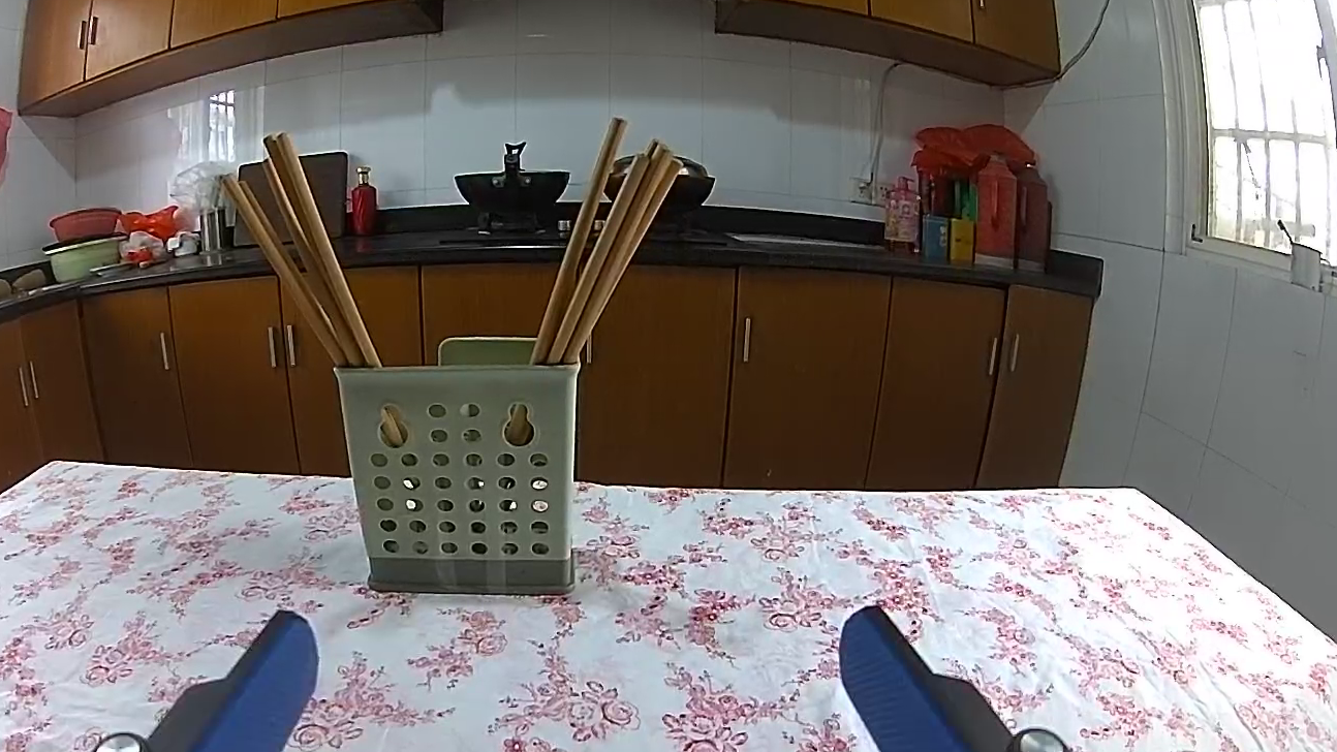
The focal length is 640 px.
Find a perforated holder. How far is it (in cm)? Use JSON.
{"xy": [465, 445], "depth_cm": 32.8}
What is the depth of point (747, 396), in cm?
148.3
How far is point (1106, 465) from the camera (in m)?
1.34
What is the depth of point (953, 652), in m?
0.30
